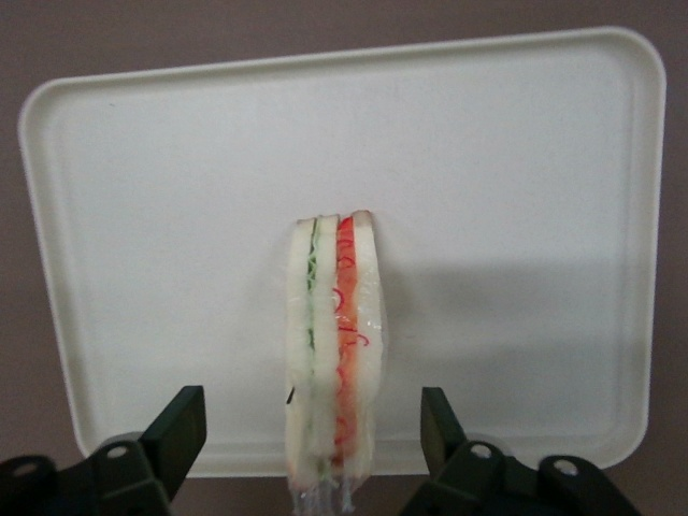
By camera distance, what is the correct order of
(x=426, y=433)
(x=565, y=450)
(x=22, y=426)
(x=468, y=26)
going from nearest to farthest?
(x=426, y=433)
(x=468, y=26)
(x=565, y=450)
(x=22, y=426)

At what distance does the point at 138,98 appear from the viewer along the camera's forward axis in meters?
0.256

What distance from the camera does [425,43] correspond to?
0.241 meters

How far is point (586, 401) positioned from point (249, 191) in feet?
0.835

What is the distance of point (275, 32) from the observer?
0.245 m

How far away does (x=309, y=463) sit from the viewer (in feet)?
0.635

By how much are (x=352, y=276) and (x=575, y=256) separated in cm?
14.4

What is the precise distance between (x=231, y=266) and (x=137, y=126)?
0.105 m

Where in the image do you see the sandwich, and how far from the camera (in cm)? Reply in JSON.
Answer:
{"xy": [332, 355], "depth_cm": 19.9}

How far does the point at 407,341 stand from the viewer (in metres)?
0.270

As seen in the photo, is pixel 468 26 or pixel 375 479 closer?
pixel 468 26

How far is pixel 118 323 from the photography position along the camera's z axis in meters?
0.282

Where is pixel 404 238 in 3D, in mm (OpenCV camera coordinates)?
(36, -16, 259)

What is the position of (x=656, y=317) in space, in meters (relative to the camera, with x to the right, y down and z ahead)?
(0.192, 0.034, 0.257)

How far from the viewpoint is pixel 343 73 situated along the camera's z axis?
0.808ft

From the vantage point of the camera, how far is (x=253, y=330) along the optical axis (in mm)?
276

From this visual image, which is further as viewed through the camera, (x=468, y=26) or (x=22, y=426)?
(x=22, y=426)
